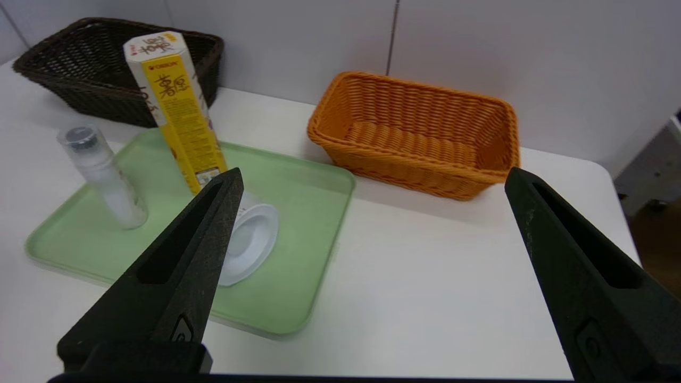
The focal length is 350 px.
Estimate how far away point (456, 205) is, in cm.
51.0
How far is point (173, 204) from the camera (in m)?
0.489
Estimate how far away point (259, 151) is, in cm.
55.8
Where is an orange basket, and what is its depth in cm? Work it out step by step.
Location: (404, 170)
Edges: (311, 116), (519, 157)
Apparent span = √((519 - 311)² + (157 - 116)²) = 212 px
True span ≈ 28.9 cm
Distance from the camera = focal length × true span / apparent span = 350 × 28.9 / 212 = 47.7 cm
